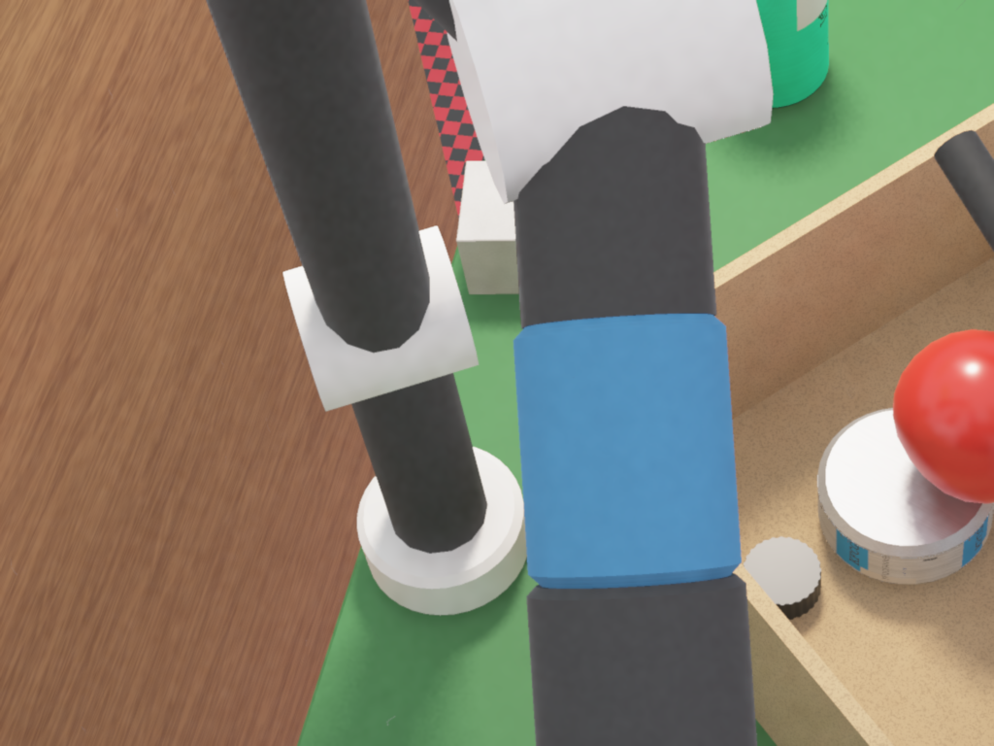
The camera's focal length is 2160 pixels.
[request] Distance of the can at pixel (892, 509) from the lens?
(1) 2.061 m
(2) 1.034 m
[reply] (2)
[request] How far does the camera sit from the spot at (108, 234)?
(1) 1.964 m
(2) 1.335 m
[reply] (2)
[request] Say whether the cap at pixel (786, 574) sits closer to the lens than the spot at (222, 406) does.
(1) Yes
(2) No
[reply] (1)
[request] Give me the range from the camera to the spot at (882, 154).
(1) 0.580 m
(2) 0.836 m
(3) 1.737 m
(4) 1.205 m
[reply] (4)
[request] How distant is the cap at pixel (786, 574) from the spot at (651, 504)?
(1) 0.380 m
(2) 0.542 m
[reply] (2)
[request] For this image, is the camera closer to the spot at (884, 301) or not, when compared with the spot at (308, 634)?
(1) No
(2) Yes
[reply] (2)
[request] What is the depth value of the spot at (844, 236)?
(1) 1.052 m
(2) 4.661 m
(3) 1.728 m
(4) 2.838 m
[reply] (1)
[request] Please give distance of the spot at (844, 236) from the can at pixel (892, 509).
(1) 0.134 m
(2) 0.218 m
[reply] (1)
